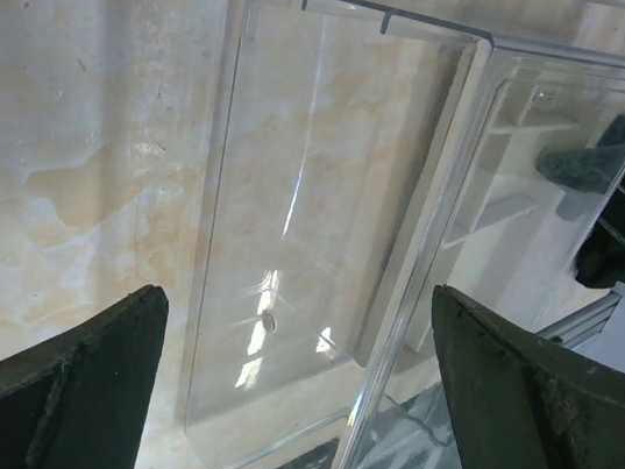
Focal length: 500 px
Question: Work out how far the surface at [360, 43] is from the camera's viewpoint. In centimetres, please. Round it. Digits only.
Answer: 22

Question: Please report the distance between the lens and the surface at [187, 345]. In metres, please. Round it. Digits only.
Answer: 0.25

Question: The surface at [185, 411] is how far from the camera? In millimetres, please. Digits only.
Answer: 274

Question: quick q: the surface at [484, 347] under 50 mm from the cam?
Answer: Nope.

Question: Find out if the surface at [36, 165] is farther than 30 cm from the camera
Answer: Nope.

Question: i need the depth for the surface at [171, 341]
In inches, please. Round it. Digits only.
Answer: 9

